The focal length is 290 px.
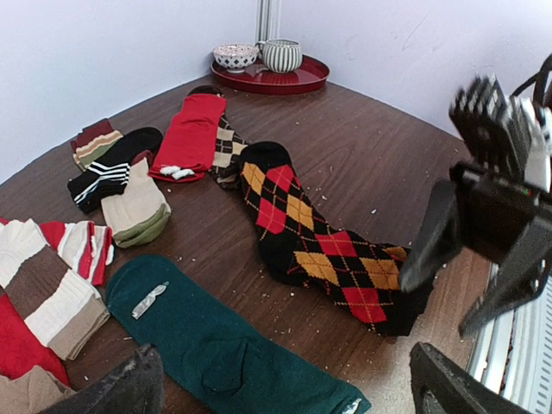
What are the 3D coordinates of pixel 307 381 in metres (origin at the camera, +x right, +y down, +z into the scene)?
(0.019, 0.134, 0.208)

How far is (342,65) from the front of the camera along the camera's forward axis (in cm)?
70.1

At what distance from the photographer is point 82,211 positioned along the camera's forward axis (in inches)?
12.78

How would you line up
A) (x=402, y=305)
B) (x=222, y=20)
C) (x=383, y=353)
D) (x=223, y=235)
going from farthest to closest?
(x=222, y=20), (x=223, y=235), (x=402, y=305), (x=383, y=353)

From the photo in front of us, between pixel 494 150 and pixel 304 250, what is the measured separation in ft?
0.69

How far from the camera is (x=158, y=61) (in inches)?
21.29

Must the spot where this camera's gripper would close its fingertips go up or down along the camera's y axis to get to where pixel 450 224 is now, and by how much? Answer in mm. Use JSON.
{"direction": "up", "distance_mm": 46}

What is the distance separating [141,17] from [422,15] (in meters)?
0.61

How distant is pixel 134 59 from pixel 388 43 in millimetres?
583

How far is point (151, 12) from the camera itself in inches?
17.97

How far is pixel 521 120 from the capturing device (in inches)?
3.93

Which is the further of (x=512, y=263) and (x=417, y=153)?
(x=417, y=153)

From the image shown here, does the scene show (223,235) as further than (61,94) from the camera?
No

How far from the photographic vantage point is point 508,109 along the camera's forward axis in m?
0.10

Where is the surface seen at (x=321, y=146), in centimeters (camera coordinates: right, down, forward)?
(6.1, -11.3, 46.5)

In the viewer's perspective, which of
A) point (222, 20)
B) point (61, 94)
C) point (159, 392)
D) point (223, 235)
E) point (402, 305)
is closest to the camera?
point (159, 392)

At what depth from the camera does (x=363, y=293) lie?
0.27 m

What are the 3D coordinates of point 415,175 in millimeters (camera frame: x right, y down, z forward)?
(213, -65, 436)

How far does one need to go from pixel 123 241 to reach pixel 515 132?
0.34 m

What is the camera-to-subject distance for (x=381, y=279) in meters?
0.28

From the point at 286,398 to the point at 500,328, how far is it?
260 millimetres

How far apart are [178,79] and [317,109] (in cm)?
34.5

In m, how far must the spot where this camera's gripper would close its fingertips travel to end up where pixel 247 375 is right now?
0.14

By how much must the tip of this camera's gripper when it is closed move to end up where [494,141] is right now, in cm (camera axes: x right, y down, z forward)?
(11.0, -9.1, 2.9)

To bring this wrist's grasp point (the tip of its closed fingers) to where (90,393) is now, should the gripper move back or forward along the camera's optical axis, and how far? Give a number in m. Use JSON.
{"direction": "back", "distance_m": 0.038}

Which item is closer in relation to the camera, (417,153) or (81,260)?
(81,260)

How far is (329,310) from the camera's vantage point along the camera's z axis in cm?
27.1
